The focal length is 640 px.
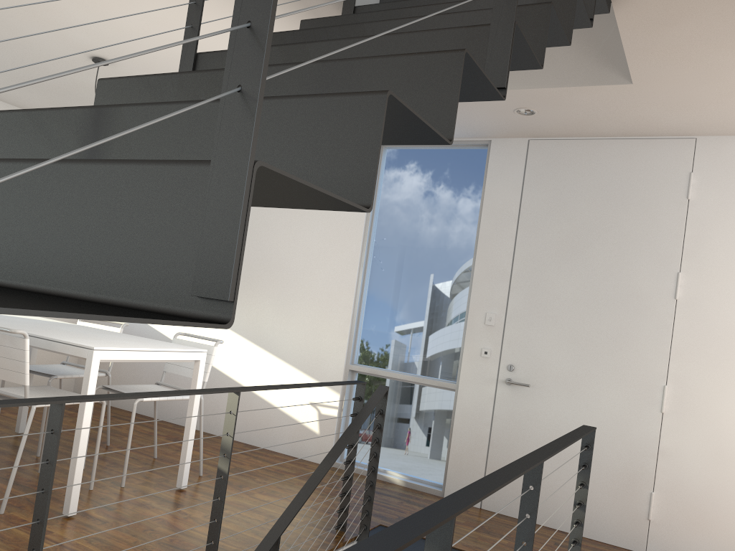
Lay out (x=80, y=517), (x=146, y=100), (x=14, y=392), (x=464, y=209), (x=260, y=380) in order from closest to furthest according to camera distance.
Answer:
(x=146, y=100) < (x=80, y=517) < (x=14, y=392) < (x=464, y=209) < (x=260, y=380)

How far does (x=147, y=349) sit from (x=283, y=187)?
2.44 meters

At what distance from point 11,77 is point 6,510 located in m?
2.74

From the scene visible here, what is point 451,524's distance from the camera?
1099mm

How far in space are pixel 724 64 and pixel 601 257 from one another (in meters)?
1.24

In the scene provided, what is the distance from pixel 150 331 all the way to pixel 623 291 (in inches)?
139

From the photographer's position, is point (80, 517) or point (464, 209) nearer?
point (80, 517)

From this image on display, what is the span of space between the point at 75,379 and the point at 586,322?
419 cm

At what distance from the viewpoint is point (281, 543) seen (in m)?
2.74

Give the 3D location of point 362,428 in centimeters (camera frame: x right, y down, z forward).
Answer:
(-3, 90, 422)

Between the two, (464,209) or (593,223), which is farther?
(464,209)

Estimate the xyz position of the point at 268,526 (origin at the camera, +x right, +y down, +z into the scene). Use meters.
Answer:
(-0.45, 1.08, 2.93)

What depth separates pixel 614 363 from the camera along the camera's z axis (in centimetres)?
344

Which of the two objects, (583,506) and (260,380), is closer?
(583,506)

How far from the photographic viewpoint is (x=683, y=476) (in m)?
3.23

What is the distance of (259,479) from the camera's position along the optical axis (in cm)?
366

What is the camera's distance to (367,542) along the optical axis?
2.94 ft

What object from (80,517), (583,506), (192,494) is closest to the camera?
(583,506)

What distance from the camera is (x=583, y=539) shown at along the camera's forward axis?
3.39 metres

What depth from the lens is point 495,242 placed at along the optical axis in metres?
3.81

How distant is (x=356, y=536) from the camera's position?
2955mm

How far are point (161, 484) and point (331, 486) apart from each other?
965 mm

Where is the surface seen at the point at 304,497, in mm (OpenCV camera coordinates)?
(-240, 786, 2435)
